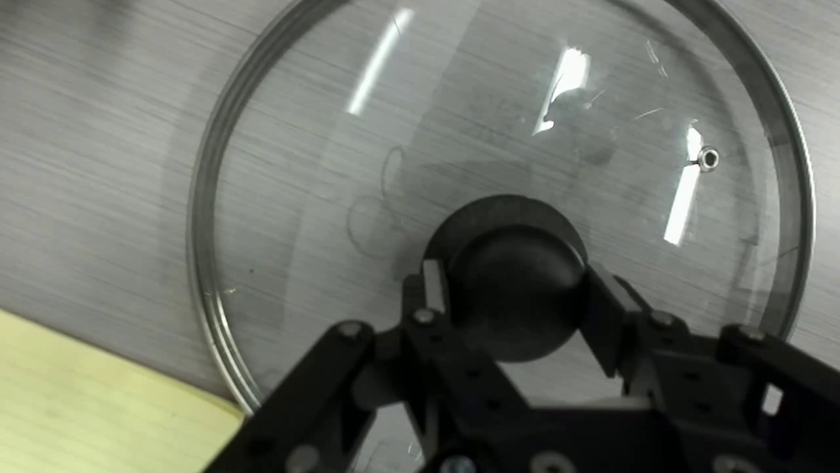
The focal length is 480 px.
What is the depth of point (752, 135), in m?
0.20
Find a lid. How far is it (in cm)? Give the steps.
Position in the image: (433, 104)
Edges: (191, 216), (800, 133)
Size in the image = √((800 - 191)² + (216 - 133)²) = 615 px
True size ≈ 25.0 cm
Distance = focal length · true size / size in the image = 480 · 25.0 / 615 = 19.5 cm
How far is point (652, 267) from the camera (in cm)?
21.2
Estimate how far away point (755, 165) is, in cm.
20.6
